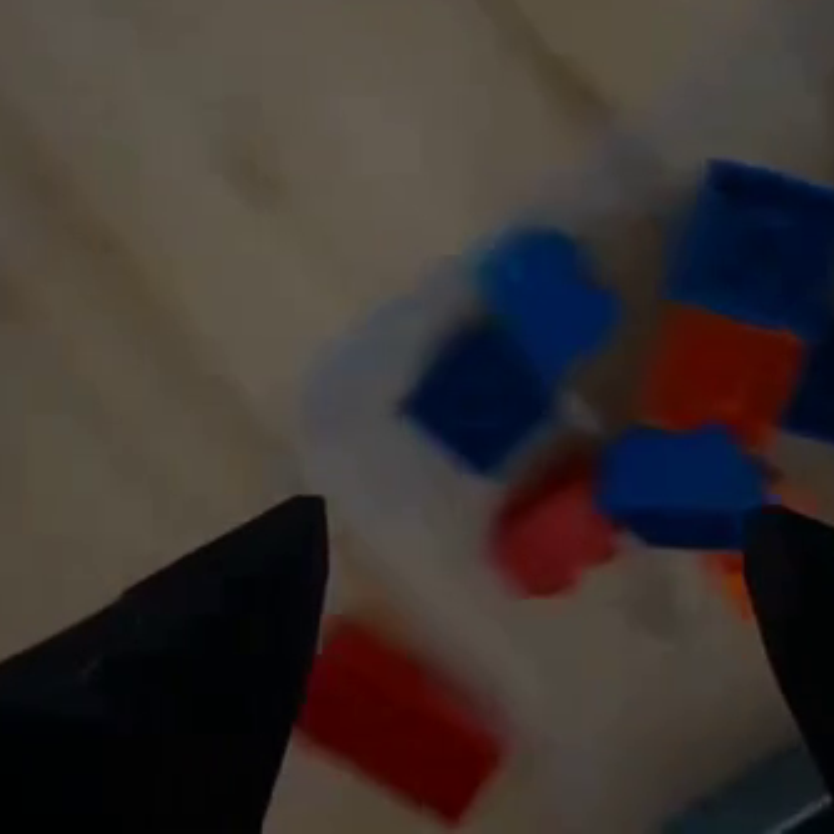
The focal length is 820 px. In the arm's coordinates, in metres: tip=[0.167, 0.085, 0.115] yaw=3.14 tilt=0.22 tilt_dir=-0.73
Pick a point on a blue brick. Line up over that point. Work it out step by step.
Blue brick: pixel (475, 400)
Where the gripper would land: (574, 384)
Gap right in the image ~ -0.025 m
Gap up in the image ~ -0.007 m
Image right, in the arm's axes = (cos(yaw), sin(yaw)) = (cos(3.14), sin(3.14)) = (-1.000, 0.002)
Image up, in the arm's axes = (-sin(yaw), cos(yaw)) = (-0.002, -1.000)
Move = gap right * image right + gap up * image up = -0.025 * (-1.000, 0.002) + (-0.007) * (-0.002, -1.000) = (0.025, 0.007) m
Goal = tip + move = (0.167, 0.085) + (0.025, 0.007) = (0.192, 0.092) m
Distance to move = sqrt(0.025**2 + 0.007**2) = 0.026 m
Already lined up (within 0.02 m)? 0.026 >= 0.02, so no
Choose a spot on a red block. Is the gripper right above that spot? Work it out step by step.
Red block: pixel (380, 717)
Where the gripper would land: (574, 384)
Gap right in the image ~ -0.056 m
Gap up in the image ~ -0.109 m
Image right, in the arm's axes = (cos(yaw), sin(yaw)) = (cos(3.14), sin(3.14)) = (-1.000, 0.002)
Image up, in the arm's axes = (-sin(yaw), cos(yaw)) = (-0.002, -1.000)
Move = gap right * image right + gap up * image up = -0.056 * (-1.000, 0.002) + (-0.109) * (-0.002, -1.000) = (0.056, 0.109) m
Goal = tip + move = (0.167, 0.085) + (0.056, 0.109) = (0.223, 0.194) m
Distance to move = sqrt(0.056**2 + 0.109**2) = 0.123 m
Lined up (within 0.02 m)? 0.123 >= 0.02, so no
